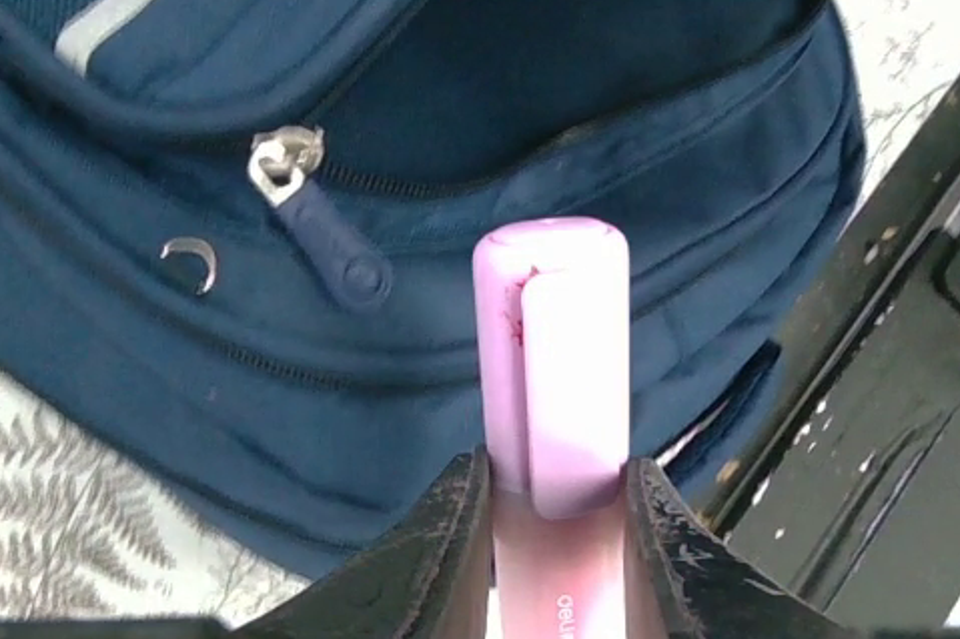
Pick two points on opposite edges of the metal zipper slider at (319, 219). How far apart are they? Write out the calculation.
Real span ≈ 4.4 cm
Endpoints: (274, 131), (366, 310)
Span in pixels = sqrt((366 - 274)^2 + (310 - 131)^2) = 201 px
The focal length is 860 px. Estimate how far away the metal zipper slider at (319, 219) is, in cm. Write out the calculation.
Depth = focal length * real span / span in pixels = 860 * 4.4 / 201 = 18.8 cm
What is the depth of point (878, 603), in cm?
41.2
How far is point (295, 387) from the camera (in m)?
0.22
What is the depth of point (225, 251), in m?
0.20
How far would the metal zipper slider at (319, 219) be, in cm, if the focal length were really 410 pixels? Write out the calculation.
Depth = focal length * real span / span in pixels = 410 * 4.4 / 201 = 9.0 cm
